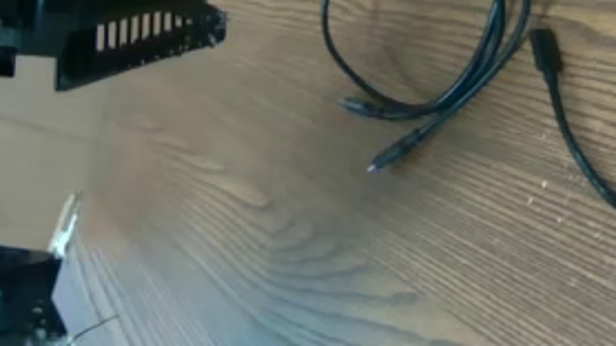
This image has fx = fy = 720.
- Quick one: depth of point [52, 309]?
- Approximately 352.6 centimetres.
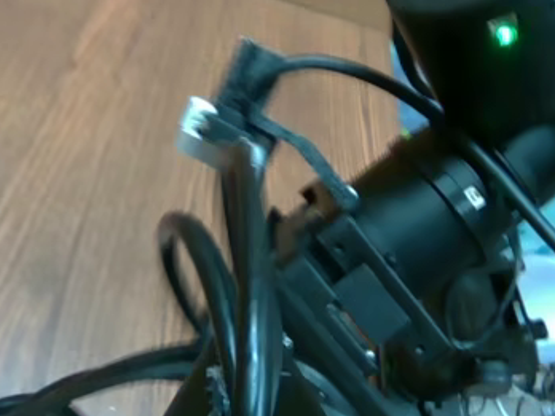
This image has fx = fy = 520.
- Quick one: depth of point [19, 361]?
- Approximately 40.0 centimetres.
